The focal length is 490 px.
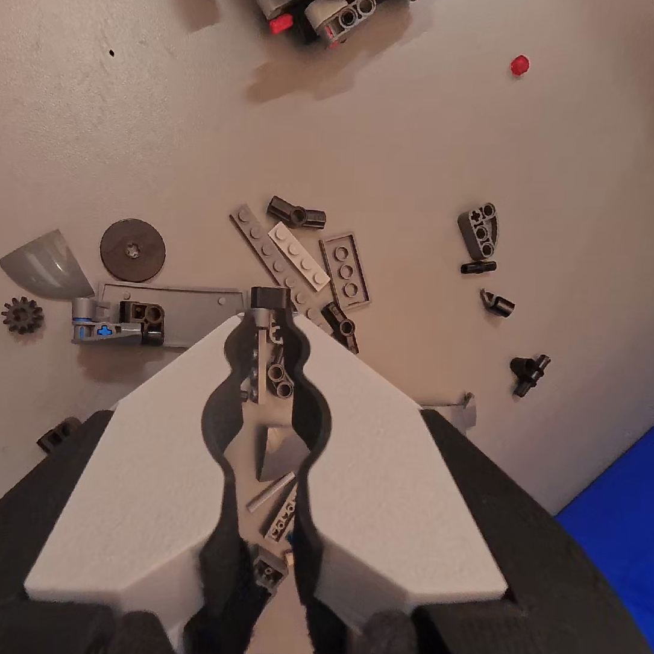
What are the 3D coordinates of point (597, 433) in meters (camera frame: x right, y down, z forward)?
(0.136, 0.057, 0.267)

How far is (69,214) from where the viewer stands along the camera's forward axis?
0.17 m

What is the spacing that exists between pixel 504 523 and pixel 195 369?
65mm

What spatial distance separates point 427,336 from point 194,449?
0.17 metres

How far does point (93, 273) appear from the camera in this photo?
0.18 meters

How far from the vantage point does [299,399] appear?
105 millimetres

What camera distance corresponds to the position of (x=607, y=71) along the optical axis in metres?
0.28

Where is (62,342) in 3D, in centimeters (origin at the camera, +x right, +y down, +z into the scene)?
(-10.0, 0.6, 17.0)

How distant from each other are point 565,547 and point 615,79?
0.921ft

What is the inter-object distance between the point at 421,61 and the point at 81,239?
169 mm

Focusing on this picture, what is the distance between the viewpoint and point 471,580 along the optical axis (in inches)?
2.57

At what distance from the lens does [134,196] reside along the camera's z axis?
0.18 meters

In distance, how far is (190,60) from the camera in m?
0.20

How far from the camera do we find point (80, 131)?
0.18 meters

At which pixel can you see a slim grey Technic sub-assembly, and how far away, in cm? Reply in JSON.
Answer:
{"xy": [269, 387], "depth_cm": 19.8}
